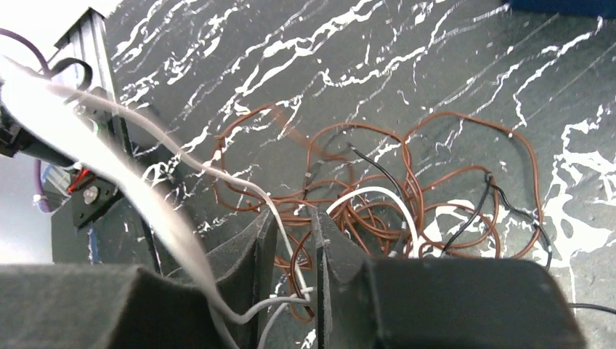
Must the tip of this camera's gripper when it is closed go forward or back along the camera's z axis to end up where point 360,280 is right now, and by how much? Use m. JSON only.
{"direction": "back", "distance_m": 0.109}

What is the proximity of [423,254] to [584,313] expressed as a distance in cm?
7.1

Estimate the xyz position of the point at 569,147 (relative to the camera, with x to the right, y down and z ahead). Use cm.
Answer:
(13.6, -1.6, 16.2)

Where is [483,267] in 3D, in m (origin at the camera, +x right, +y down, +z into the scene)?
(0.019, 0.010, 0.034)

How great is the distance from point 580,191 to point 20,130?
42.8cm

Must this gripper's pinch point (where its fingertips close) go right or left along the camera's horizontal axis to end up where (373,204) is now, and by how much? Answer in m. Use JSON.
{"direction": "right", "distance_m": 0.049}

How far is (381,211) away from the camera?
0.19 metres

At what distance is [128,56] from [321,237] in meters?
0.45

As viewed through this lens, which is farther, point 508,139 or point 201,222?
point 201,222

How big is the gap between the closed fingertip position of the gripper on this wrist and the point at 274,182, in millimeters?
92

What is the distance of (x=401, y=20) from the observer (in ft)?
0.79

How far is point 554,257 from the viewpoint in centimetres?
14.9

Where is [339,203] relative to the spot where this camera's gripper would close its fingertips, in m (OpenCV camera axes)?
(0.028, -0.001, 0.057)

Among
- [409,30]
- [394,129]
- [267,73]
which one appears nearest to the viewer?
[394,129]

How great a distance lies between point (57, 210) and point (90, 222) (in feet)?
0.26

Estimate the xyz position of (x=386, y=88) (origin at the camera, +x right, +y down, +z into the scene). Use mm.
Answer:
(56, -64, 224)

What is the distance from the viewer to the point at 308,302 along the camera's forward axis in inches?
7.27

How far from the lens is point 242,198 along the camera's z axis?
0.807 ft

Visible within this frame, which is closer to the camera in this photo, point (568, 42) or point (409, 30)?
point (568, 42)

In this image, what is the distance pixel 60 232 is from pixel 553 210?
0.44 metres

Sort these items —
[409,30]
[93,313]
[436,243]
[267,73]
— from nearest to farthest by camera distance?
[93,313], [436,243], [409,30], [267,73]

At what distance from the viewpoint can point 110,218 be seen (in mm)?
319

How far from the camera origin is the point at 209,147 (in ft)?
0.93

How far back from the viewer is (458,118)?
0.19 meters

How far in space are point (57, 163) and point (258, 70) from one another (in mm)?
249

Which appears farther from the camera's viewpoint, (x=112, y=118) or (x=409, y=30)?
(x=112, y=118)

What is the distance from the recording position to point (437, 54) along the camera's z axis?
215mm
